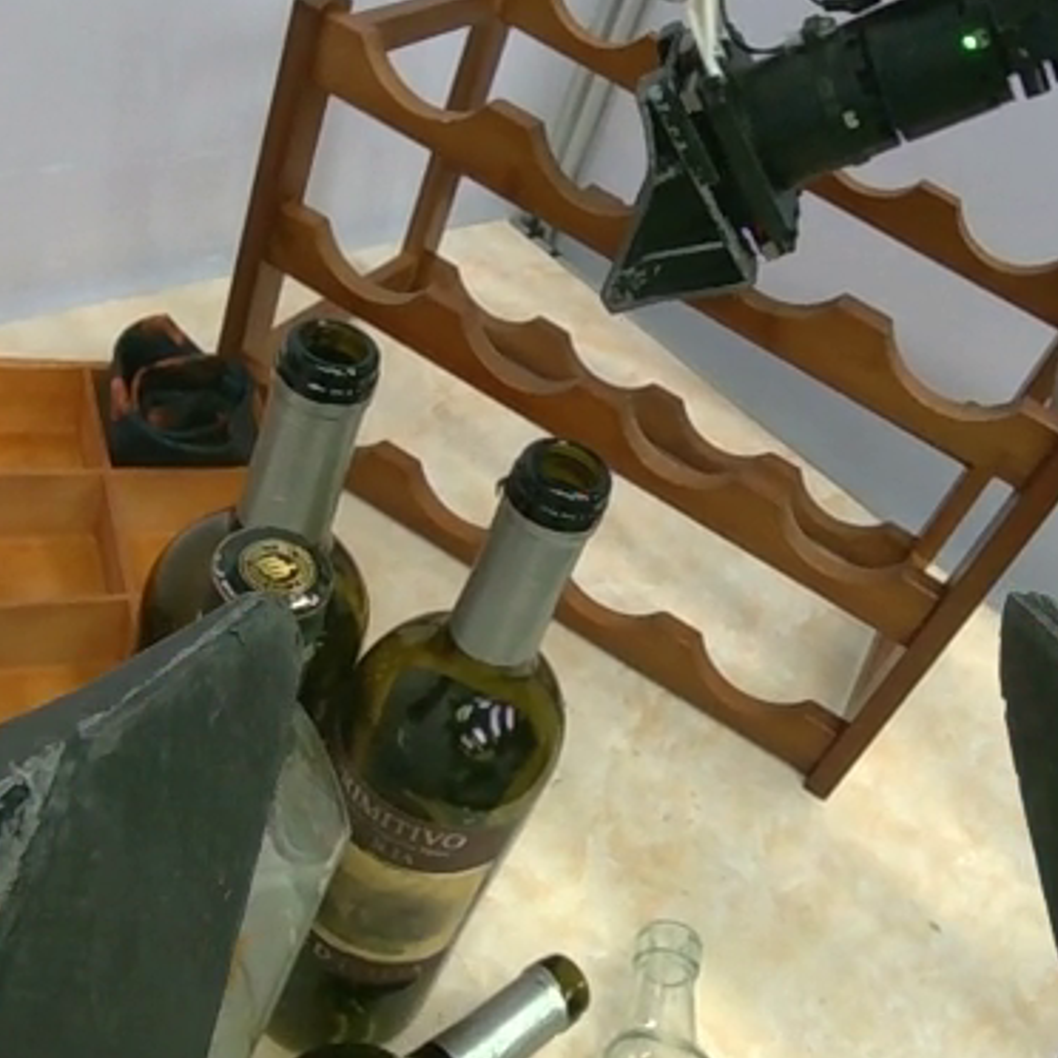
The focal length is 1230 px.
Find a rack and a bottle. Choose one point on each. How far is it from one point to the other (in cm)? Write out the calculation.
Rack: pixel (1019, 445), depth ~ 54.2 cm
Bottle: pixel (442, 738), depth ~ 37.2 cm
Offset in the image plane ~ 24.5 cm
Depth offset = 54.2 - 37.2 = 17.0 cm
Total distance = sqrt(offset in the image plane**2 + depth offset**2) = sqrt(24.5**2 + 17.0**2) = 29.8 cm
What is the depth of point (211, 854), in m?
0.121
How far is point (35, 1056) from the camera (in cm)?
8.7
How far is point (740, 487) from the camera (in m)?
0.619
